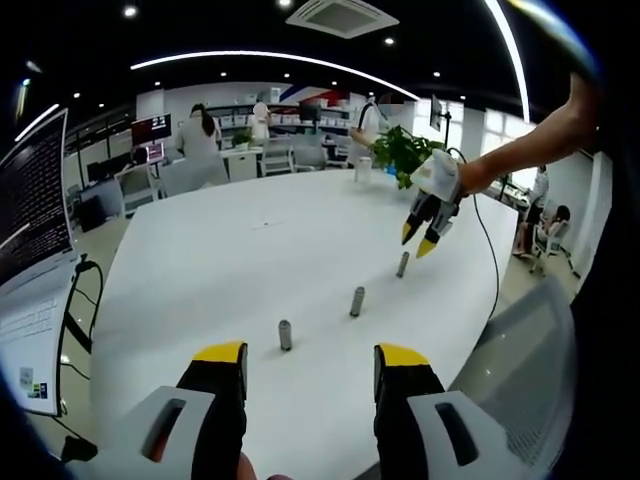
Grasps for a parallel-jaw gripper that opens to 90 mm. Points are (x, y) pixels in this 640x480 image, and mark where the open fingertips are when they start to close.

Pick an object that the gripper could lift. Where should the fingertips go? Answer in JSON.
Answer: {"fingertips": [[270, 342], [299, 331]]}

